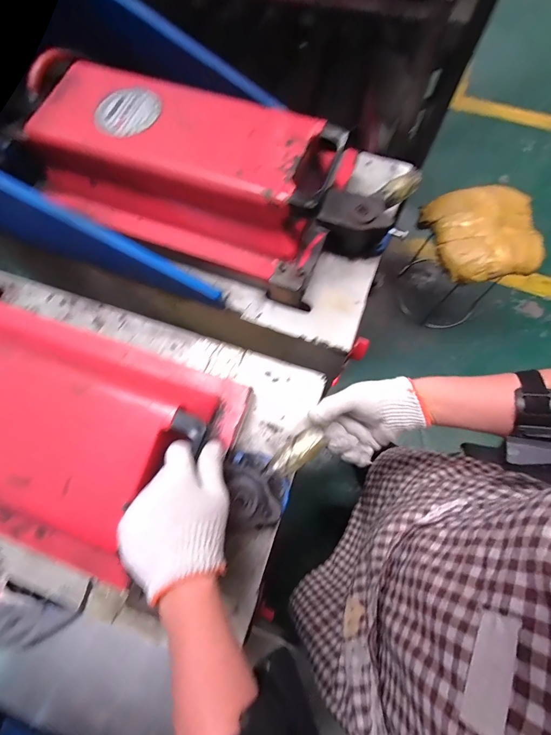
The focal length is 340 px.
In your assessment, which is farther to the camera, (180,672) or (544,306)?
(544,306)

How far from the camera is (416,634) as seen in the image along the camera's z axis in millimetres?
271

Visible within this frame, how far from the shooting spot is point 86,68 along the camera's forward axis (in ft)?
1.758

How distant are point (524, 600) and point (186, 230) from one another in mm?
575

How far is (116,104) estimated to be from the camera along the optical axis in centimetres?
50.4

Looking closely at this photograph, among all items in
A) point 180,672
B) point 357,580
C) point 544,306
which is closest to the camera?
point 180,672

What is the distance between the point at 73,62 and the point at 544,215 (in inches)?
91.54

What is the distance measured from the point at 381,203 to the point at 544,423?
1.228 feet

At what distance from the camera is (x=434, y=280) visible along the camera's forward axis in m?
1.568

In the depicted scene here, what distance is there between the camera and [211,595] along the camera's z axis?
0.291m

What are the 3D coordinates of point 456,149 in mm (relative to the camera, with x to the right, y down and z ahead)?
(1068, -1282, 1986)

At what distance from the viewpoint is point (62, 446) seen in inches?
14.20

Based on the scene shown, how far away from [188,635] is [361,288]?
0.494 metres

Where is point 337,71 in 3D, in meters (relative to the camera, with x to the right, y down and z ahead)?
(0.143, -0.678, 0.771)

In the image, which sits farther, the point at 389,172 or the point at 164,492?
the point at 389,172

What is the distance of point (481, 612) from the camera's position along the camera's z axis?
0.741 ft

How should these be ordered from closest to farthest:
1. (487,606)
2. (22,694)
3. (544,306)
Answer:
(487,606) → (22,694) → (544,306)

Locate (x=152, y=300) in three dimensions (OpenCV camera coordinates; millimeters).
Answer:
(-236, -129, 646)

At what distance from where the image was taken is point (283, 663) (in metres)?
0.297

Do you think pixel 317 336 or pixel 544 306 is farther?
pixel 544 306

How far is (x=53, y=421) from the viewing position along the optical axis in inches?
14.60

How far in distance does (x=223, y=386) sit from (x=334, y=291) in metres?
0.243

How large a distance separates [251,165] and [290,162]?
0.177 ft
